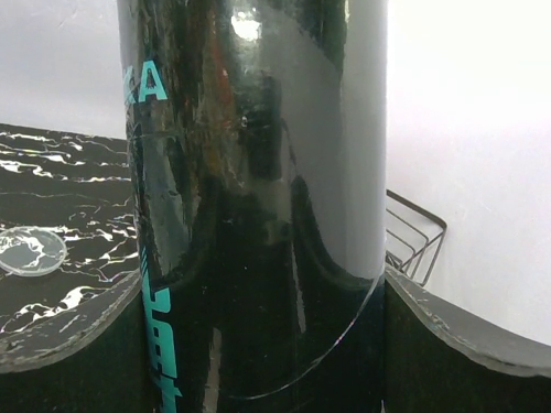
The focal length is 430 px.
Give the depth of point (170, 289) relative to the camera. (Unit: cm) No need to be exact. -> about 10 cm
Is the separation between point (262, 25) and the camera under 5.3 cm? -> no
Let me know the depth of point (140, 111). (Unit: cm) No need to be exact. -> about 10 cm
How far does the camera sit from point (97, 335) (cm)? No need to be exact. -> about 9 cm
